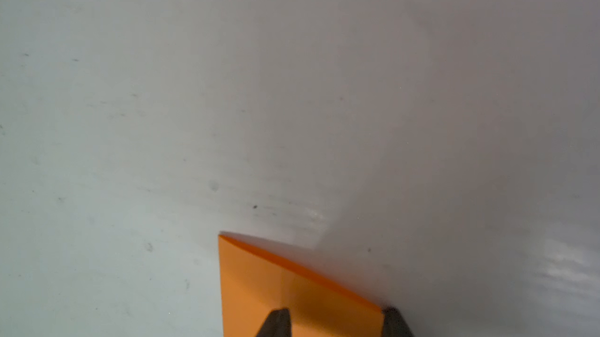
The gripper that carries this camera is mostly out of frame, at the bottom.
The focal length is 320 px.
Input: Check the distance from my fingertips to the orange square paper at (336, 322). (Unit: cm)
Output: 0.4 cm from the fingertips.
